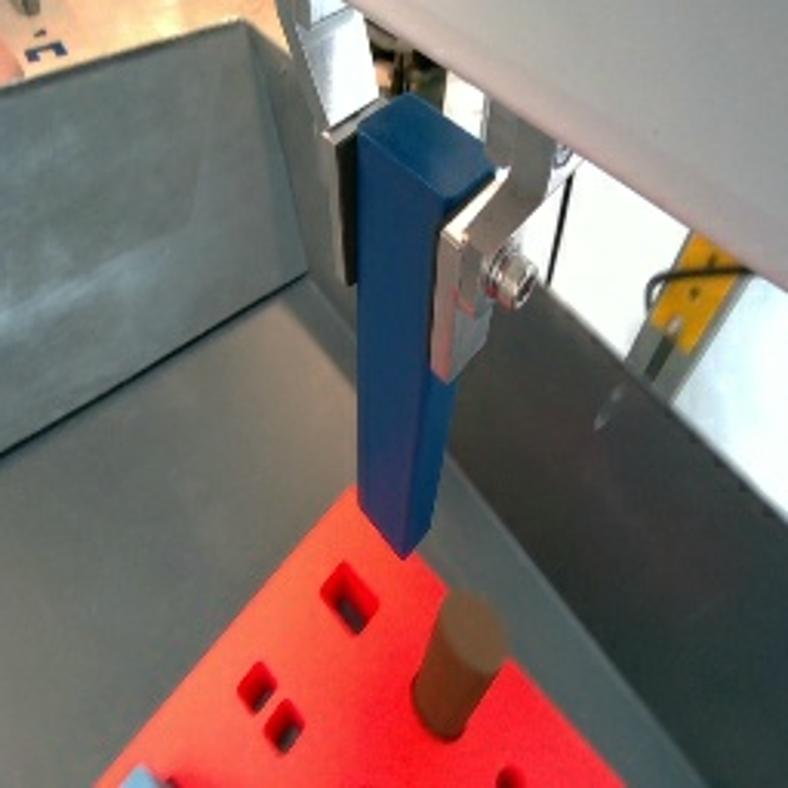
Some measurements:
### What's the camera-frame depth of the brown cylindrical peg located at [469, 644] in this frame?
Roughly 21.4 cm.

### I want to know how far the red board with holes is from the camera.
Roughly 29.4 cm.

